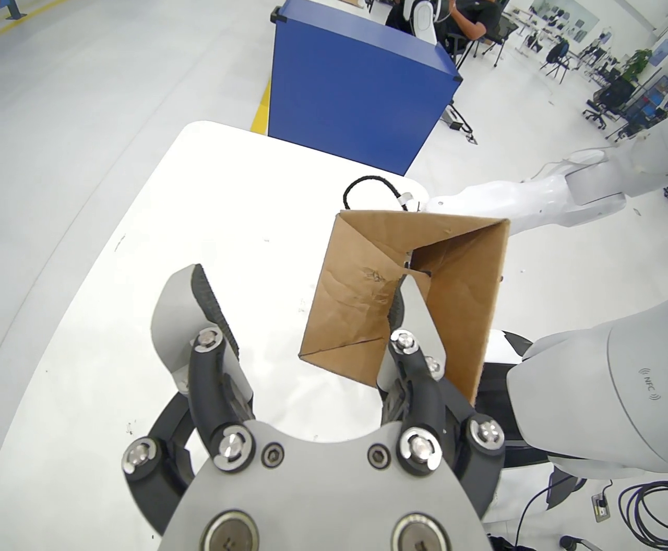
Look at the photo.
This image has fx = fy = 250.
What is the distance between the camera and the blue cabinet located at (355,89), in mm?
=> The camera is 838 mm from the blue cabinet located at (355,89).
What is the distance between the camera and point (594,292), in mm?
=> The camera is 1800 mm from point (594,292).
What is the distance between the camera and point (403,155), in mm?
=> The camera is 1045 mm from point (403,155).
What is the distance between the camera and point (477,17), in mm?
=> The camera is 2083 mm from point (477,17).
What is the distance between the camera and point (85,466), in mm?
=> The camera is 247 mm from point (85,466).
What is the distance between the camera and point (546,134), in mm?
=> The camera is 3170 mm from point (546,134).
